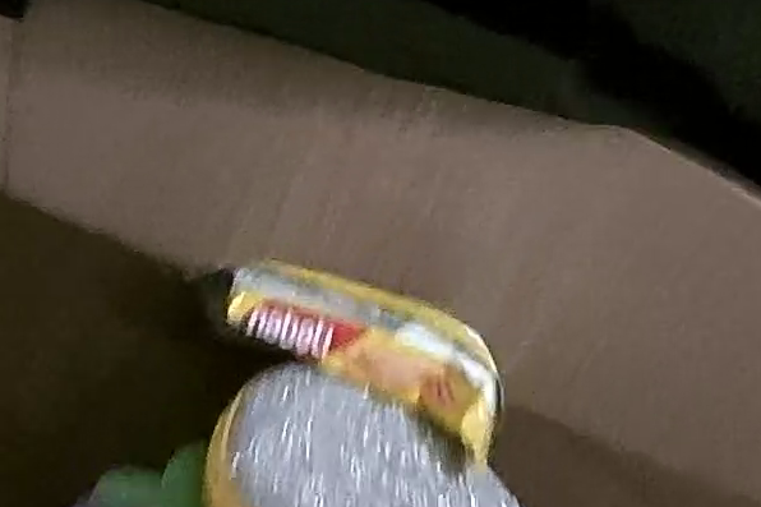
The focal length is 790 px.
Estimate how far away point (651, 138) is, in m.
0.219
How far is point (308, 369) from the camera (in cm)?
20.5
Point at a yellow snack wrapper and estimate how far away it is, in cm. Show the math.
Location: (393, 354)
Edges: (232, 271), (500, 408)
Apparent size = √((500 - 232)² + (408 - 271)²) = 301 px
True size ≈ 8.5 cm
Depth = focal length × true size / apparent size = 790 × 8.5 / 301 = 22.3 cm
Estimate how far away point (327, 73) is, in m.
0.223
